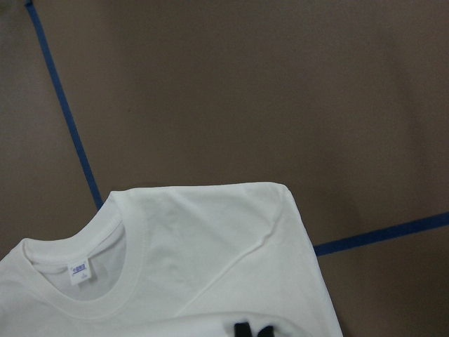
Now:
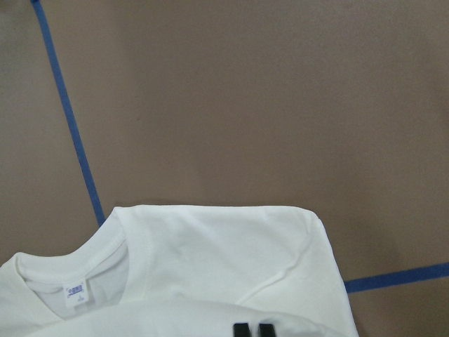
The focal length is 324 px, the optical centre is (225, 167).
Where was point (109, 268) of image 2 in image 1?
[108, 247]
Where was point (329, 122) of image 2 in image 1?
[296, 106]
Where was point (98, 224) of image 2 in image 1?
[97, 207]
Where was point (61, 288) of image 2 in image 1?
[66, 268]
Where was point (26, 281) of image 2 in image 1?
[33, 264]
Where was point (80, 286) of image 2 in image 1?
[83, 264]
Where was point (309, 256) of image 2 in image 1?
[284, 225]
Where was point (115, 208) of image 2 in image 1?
[111, 192]
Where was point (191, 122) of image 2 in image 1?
[176, 111]
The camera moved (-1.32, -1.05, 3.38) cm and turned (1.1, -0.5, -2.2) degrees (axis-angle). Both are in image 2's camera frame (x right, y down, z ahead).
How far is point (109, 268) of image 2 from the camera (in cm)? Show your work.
Match in image 1: (108, 247)
Lens distortion: small
Corrected for the turn = (108, 247) rotated by (-1.1, 0.5, 2.2) degrees = (108, 249)
Parallax in y = 249 - 268 = -19 px
Pixels from centre = 249 - 167 = 82 px
Depth = (focal length * move down - pixels from centre * move ahead) / parallax = (324 * (-1.05) - 82 * 3.38) / (-19) = (-340.2 - 277.16) / (-19) = -617.36 / (-19) = 32.5 cm
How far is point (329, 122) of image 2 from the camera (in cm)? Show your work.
Match in image 1: (296, 106)
Lens distortion: small
Corrected for the turn = (296, 106) rotated by (-1.1, 0.5, 2.2) degrees = (301, 115)
Parallax in x = 301 - 329 = -28 px
Pixels from centre = 301 - 225 = 76 px
Depth = (focal length * move right - pixels from centre * move ahead) / parallax = (324 * (-1.32) - 76 * 3.38) / (-28) = (-427.68 - 256.88) / (-28) = -684.56 / (-28) = 24.4 cm
